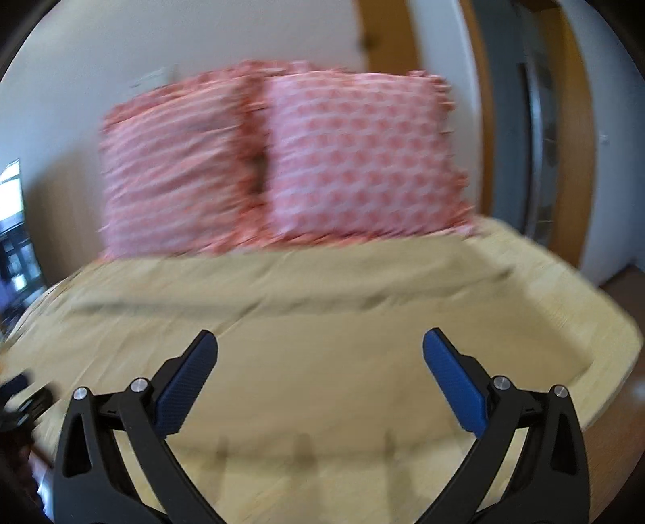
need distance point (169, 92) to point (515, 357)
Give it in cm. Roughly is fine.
82 cm.
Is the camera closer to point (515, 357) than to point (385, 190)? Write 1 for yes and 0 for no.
1
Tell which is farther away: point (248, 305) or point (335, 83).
Point (335, 83).
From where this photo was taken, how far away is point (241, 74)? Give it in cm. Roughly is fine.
42 cm.
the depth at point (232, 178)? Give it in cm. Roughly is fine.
46 cm.
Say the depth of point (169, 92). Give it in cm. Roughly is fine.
42 cm.
